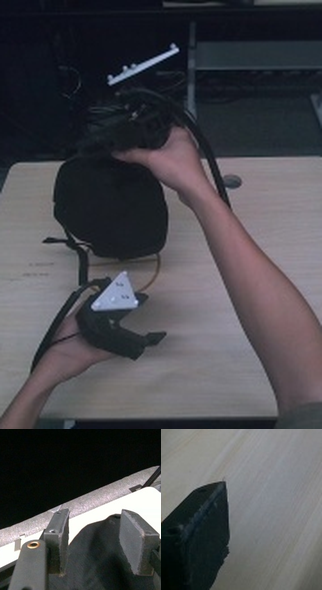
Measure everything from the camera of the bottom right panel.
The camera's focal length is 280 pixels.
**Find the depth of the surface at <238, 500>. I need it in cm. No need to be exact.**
19 centimeters

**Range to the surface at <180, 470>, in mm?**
212 millimeters

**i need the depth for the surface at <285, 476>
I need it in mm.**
195 millimeters

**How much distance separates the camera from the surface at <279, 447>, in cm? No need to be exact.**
21 centimeters

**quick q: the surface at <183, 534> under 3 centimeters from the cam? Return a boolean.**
false

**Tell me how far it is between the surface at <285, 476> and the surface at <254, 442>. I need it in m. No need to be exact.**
0.04 meters

